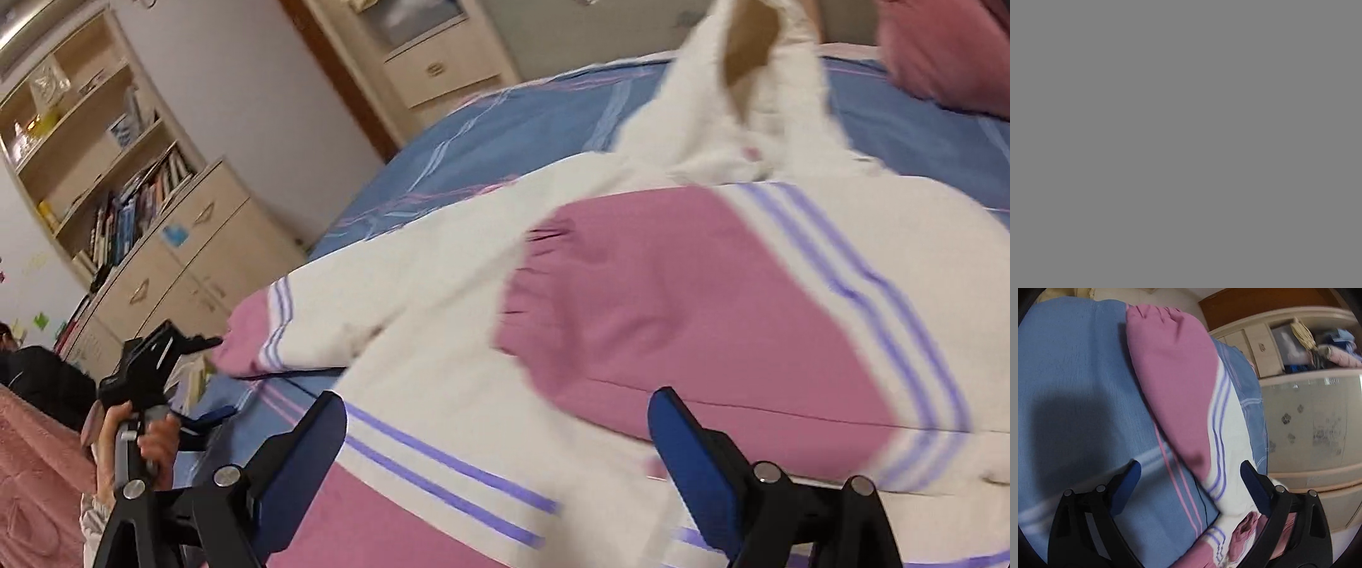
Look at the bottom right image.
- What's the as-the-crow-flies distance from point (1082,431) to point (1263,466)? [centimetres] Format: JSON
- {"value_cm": 80.9}
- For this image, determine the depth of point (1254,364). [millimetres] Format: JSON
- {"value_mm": 860}
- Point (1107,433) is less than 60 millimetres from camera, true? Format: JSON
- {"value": false}
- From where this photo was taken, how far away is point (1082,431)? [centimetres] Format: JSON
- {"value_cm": 8.3}
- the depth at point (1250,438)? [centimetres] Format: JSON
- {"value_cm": 44.5}
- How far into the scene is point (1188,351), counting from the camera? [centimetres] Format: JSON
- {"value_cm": 14.9}
